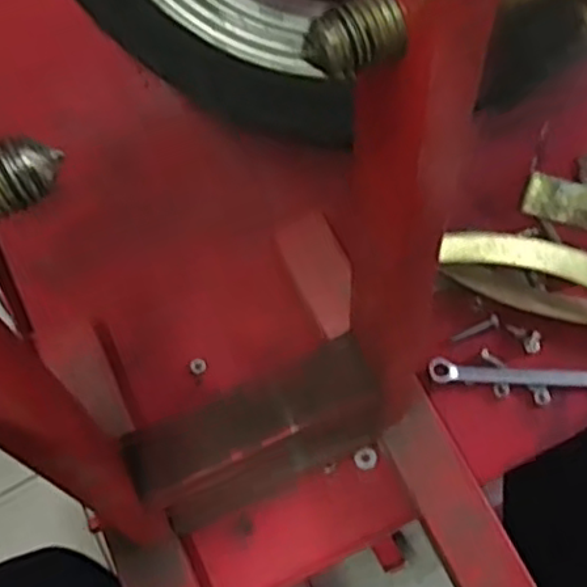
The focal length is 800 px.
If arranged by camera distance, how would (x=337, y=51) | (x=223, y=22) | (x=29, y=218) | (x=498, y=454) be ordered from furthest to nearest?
(x=29, y=218)
(x=223, y=22)
(x=498, y=454)
(x=337, y=51)

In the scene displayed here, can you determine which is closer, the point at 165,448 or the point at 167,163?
the point at 165,448

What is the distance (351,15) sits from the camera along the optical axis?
0.681 ft

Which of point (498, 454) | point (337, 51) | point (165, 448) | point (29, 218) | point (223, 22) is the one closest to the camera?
point (337, 51)

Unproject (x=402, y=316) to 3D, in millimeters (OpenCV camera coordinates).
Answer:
(75, 16, 549)

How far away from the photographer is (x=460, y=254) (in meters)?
0.550

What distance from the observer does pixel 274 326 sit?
582mm

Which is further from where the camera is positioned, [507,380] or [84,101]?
[84,101]

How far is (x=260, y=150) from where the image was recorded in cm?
60.4

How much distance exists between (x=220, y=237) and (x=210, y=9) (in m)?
0.164

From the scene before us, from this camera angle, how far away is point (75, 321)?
0.541 meters

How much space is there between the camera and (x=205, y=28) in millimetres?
577

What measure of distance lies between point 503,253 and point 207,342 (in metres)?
0.217

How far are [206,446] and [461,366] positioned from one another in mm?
201

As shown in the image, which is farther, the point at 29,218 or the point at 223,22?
the point at 29,218

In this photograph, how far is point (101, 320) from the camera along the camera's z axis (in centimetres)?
58.8

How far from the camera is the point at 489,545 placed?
460 mm

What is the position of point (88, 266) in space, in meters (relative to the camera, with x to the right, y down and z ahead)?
(-0.155, -0.020, 0.613)

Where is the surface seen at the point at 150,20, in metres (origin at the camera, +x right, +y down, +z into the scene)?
(-0.101, -0.193, 0.582)

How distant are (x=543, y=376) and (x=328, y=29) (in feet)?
1.267

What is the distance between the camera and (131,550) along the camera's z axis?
0.465 m

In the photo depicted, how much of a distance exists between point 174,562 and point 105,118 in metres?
0.395

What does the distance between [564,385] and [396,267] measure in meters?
0.138
